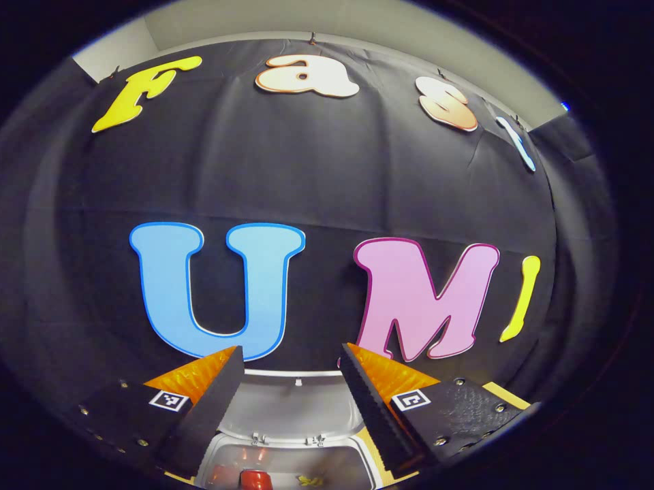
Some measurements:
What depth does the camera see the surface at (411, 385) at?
Somewhere near 8.1 centimetres.

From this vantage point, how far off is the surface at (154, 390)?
Approximately 4.9 centimetres.

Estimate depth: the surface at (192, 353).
I'd estimate 32.1 centimetres.

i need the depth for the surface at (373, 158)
Looks like 39.9 centimetres.

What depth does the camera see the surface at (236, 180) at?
About 35.0 centimetres from the camera.

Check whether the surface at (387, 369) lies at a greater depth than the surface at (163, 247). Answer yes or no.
No.

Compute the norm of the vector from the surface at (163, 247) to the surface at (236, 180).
The distance is about 19.4 centimetres.

